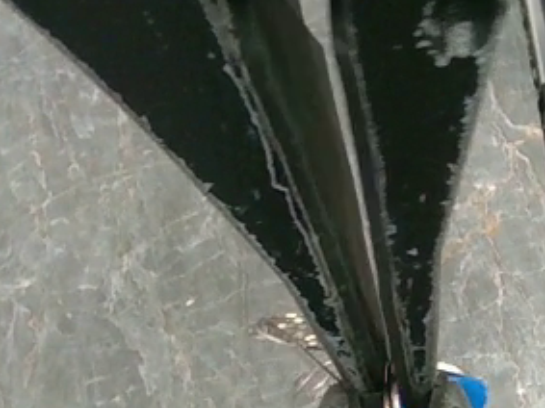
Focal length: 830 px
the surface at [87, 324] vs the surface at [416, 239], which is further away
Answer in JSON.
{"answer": "surface at [87, 324]"}
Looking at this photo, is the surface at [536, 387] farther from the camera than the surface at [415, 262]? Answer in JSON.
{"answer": true}
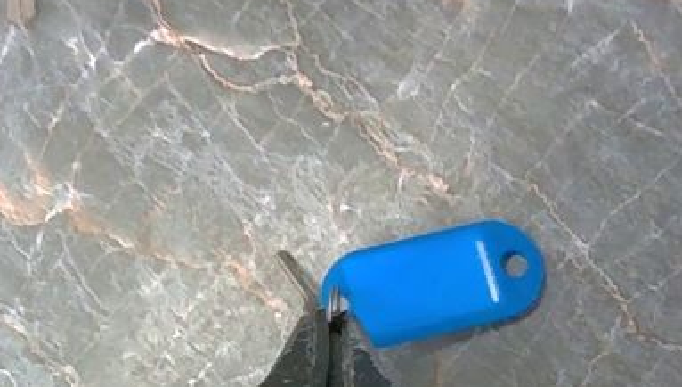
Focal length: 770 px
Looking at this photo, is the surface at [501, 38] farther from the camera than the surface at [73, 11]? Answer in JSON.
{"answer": false}
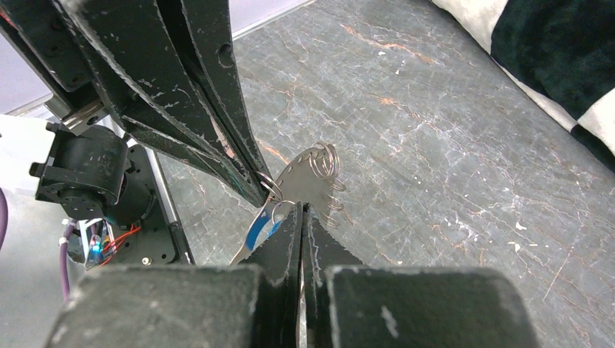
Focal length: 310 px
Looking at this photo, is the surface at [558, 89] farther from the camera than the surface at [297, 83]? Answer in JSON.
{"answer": false}
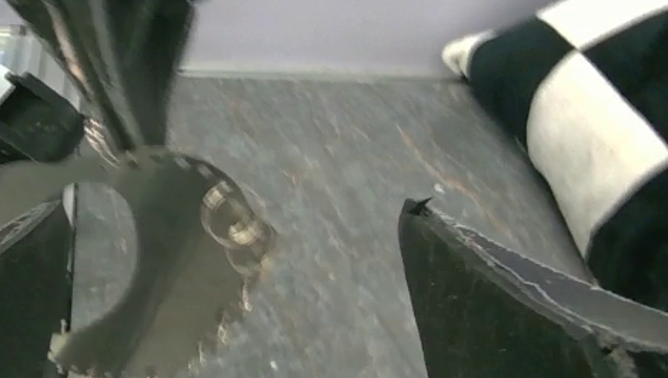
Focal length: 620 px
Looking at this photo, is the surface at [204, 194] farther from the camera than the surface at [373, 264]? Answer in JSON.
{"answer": false}
